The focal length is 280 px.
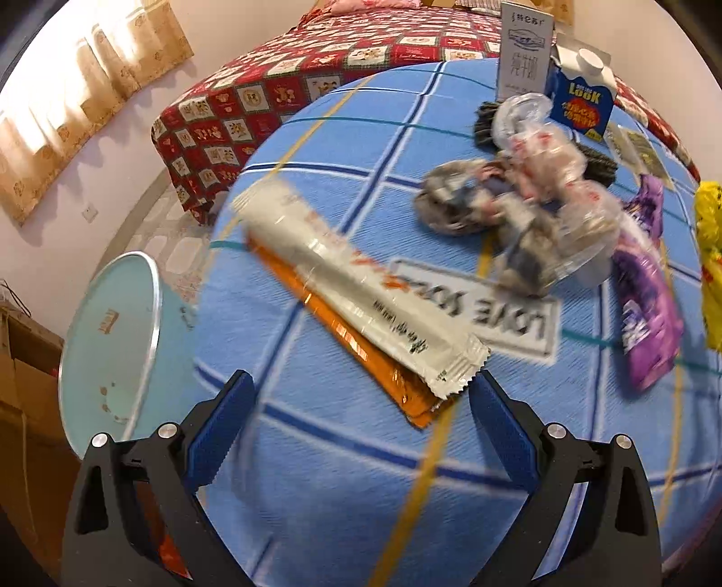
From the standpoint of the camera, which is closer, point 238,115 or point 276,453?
point 276,453

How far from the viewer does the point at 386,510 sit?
8.6 centimetres

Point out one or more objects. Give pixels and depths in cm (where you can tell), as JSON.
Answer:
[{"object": "light blue bin", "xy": [108, 334]}, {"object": "white wrapper", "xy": [361, 289], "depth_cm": 12.2}, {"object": "cardboard box", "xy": [23, 370]}, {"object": "orange wrapper", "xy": [361, 357], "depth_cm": 11.7}]

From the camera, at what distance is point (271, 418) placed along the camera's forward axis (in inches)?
4.36

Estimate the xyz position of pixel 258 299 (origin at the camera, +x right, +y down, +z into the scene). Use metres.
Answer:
(-0.054, 0.002, 0.141)

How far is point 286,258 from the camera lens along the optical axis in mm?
139

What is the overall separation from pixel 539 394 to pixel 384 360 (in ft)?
0.247

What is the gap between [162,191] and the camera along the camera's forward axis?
141.7 cm

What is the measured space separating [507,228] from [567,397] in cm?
8.8

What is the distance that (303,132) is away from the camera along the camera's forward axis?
21.9 cm

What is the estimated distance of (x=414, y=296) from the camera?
123 mm

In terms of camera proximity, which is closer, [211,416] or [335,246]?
[211,416]

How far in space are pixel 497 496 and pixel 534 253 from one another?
10.9 cm

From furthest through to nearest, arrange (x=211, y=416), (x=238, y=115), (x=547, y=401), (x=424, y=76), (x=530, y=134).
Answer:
(x=238, y=115) → (x=424, y=76) → (x=530, y=134) → (x=547, y=401) → (x=211, y=416)

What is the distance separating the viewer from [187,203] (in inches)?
36.58

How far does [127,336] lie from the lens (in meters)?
0.277

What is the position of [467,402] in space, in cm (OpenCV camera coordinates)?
(4.5, 4.5, 10.6)

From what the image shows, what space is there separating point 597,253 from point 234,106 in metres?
0.803
